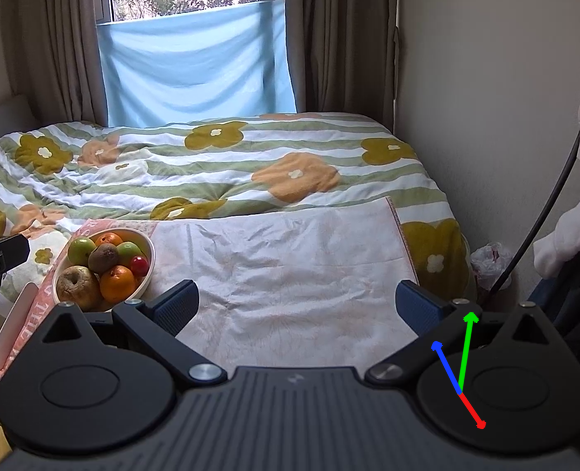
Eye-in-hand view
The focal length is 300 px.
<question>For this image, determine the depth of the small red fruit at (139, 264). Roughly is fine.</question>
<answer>The distance from the camera to the small red fruit at (139, 264) is 0.42 metres.</answer>
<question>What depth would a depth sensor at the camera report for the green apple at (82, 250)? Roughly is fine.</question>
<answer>The camera is separated from the green apple at (82, 250) by 0.41 metres.</answer>
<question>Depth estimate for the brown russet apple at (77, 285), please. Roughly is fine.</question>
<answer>The camera sees the brown russet apple at (77, 285) at a depth of 0.36 metres.</answer>
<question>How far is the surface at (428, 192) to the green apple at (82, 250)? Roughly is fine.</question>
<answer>Measured in 3D, the distance from the surface at (428, 192) to the green apple at (82, 250) is 0.88 metres.</answer>
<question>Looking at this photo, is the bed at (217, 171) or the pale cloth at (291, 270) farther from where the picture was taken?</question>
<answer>In terms of distance to the camera, between the bed at (217, 171) and the pale cloth at (291, 270) the larger belongs to the bed.</answer>
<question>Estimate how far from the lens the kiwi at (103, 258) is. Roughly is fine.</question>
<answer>The photo places the kiwi at (103, 258) at a depth of 0.39 metres.</answer>
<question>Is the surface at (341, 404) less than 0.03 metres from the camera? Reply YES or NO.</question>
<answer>NO</answer>
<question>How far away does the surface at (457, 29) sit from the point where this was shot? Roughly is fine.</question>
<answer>Looking through the camera, the surface at (457, 29) is about 0.79 metres away.</answer>
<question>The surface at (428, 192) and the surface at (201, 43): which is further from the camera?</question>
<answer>Between the surface at (428, 192) and the surface at (201, 43), the greater distance from the camera belongs to the surface at (201, 43).</answer>
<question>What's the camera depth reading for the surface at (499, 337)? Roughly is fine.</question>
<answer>The estimated depth of the surface at (499, 337) from the camera is 0.06 metres.</answer>
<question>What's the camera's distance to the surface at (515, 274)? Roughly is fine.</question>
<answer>Along the camera's viewing axis, the surface at (515, 274) is 0.73 metres out.</answer>
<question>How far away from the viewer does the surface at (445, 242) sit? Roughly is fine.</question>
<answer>As far as I can tell, the surface at (445, 242) is 0.72 metres from the camera.</answer>
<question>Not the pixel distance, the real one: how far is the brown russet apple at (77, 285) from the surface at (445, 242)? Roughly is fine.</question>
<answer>Taking depth into account, the brown russet apple at (77, 285) and the surface at (445, 242) are 0.79 metres apart.</answer>
